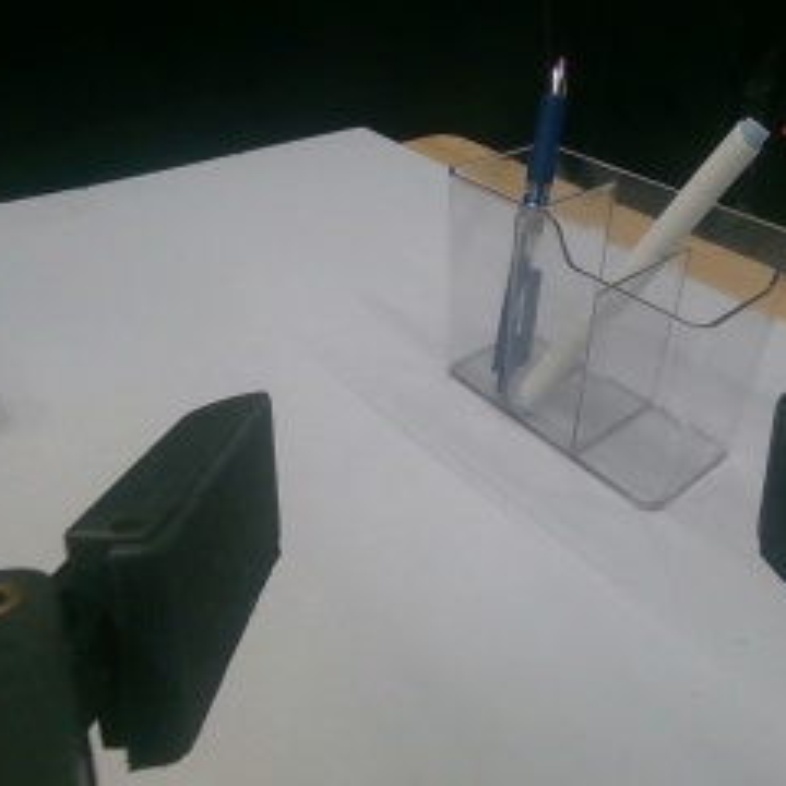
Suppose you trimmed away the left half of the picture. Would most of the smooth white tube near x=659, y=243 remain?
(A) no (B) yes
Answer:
(B) yes
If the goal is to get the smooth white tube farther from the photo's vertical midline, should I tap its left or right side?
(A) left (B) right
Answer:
(A) left
